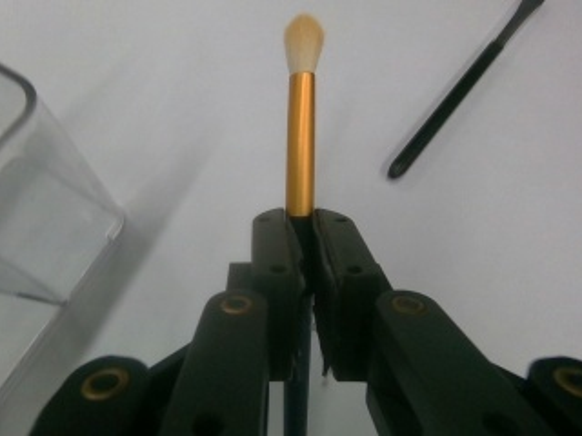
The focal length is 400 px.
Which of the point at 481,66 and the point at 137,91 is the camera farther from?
point at 481,66
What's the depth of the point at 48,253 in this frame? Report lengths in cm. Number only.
11.7
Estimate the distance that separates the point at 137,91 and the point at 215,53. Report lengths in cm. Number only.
4.3
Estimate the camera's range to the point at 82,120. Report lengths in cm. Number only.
16.9
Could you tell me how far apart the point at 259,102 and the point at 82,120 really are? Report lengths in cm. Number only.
8.1
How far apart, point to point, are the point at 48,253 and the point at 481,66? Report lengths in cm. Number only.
21.4
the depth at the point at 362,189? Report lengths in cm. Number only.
18.3
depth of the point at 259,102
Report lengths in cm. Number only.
18.7
